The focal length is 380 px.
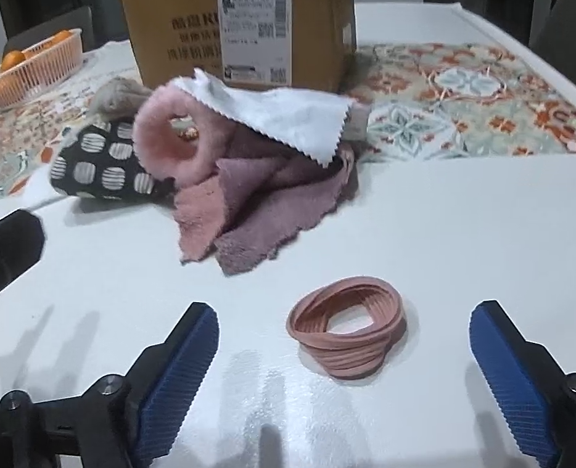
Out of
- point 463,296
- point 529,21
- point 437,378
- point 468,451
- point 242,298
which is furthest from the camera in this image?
point 529,21

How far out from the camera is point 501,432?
127mm

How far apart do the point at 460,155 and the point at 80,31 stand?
0.773 meters

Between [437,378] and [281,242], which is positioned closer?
[437,378]

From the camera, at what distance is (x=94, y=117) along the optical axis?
0.271 m

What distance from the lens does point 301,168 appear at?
0.251 m

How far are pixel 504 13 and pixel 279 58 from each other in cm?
335.2

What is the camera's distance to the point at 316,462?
0.136 m

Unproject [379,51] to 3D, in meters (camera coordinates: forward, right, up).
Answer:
(0.444, 0.115, 0.237)

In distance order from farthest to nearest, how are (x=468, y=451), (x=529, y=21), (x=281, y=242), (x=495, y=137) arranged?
1. (x=529, y=21)
2. (x=495, y=137)
3. (x=281, y=242)
4. (x=468, y=451)

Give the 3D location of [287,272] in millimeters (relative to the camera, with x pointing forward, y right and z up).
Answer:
(210, -1, -21)

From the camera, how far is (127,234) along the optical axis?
0.830ft

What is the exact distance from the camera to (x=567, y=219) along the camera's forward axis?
0.200 m

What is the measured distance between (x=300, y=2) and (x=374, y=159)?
0.157 meters

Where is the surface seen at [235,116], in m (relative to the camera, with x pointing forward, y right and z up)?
(0.233, -0.035, 0.074)

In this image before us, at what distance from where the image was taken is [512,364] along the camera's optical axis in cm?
7.8

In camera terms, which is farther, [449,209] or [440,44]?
[440,44]

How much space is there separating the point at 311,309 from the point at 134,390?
10.6 cm

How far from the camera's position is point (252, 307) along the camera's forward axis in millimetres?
197

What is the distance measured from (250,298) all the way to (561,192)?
221 millimetres

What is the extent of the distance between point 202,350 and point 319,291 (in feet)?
0.257

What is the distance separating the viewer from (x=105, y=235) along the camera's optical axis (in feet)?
0.837

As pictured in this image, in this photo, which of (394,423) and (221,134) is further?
(221,134)
